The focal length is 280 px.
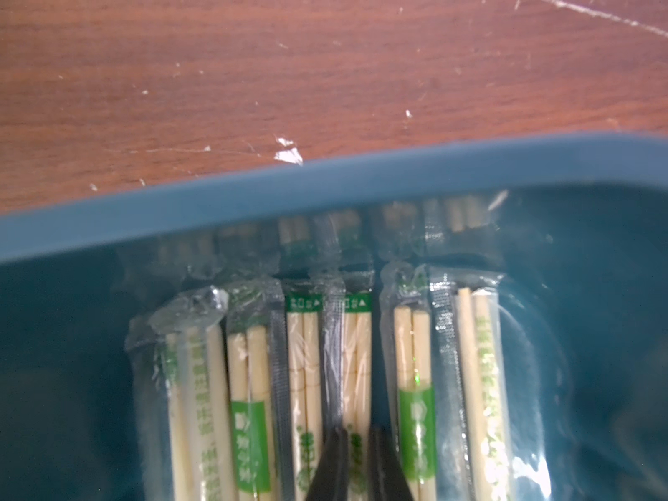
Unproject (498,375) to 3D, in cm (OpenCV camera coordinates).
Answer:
(5.2, 3.7, 8.3)

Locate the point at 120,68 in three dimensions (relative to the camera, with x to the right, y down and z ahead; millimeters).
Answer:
(-71, -57, 105)

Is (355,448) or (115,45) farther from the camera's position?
(115,45)

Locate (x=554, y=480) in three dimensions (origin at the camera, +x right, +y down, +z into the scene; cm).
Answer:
(6.9, 6.7, 7.8)

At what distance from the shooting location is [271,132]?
9.9cm

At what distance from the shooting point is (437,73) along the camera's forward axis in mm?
94

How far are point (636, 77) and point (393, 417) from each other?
0.129m

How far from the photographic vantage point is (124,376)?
3.52 inches

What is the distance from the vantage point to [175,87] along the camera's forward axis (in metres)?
0.103

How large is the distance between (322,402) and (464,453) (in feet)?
0.158

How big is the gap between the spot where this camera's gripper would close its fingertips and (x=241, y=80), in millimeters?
116

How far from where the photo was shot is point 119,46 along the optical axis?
10.5 cm

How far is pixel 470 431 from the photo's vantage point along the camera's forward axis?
0.273ft

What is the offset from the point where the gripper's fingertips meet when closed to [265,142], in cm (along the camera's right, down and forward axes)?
(-3.0, -9.0, 0.8)

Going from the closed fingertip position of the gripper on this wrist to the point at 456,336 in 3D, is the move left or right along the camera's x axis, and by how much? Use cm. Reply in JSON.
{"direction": "right", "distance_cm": 3.2}

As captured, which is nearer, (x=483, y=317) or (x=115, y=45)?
(x=483, y=317)

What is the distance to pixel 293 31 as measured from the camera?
3.92 inches

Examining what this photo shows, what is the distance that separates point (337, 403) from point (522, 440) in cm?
6.1

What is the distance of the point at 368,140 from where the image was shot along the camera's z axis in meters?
0.095

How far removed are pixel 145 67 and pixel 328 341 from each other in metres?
0.106

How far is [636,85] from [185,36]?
148 millimetres

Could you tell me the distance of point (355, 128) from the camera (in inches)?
3.78
